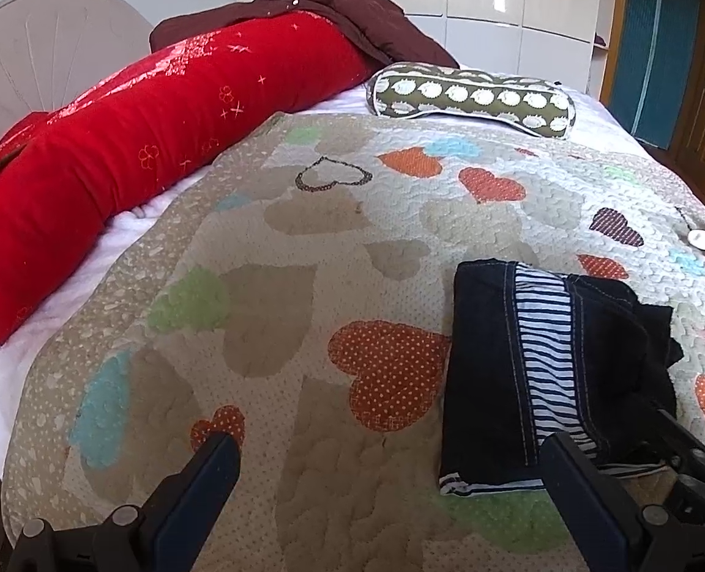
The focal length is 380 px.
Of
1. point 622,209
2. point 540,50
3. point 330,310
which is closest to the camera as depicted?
point 330,310

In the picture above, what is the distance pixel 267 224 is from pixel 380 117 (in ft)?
1.33

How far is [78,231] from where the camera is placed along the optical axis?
14.72 inches

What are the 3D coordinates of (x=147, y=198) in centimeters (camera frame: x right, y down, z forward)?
(-30.2, -13.4, 48.8)

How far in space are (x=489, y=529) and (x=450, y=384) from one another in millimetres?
92

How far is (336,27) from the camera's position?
760 mm

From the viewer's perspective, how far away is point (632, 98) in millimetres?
2143

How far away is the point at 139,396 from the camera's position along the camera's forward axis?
0.24 m

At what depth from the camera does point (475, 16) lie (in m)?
1.57

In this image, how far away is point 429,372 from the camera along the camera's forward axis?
0.810ft

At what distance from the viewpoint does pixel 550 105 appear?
0.57 meters

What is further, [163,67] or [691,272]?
[163,67]

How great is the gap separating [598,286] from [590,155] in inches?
18.74

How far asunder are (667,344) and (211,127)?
0.62 metres

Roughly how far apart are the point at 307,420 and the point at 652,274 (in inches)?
14.76

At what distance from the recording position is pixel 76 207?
0.36m

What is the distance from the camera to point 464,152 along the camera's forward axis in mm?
524

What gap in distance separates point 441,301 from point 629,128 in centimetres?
329.2

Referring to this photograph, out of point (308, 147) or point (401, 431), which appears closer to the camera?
point (401, 431)

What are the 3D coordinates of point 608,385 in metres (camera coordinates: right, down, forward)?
(0.153, 0.057, 0.182)

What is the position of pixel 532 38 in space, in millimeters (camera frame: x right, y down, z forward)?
(920, -1399, 1561)

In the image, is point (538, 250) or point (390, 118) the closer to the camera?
point (538, 250)

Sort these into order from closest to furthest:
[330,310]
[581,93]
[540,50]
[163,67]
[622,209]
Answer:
[330,310] < [622,209] < [163,67] < [581,93] < [540,50]
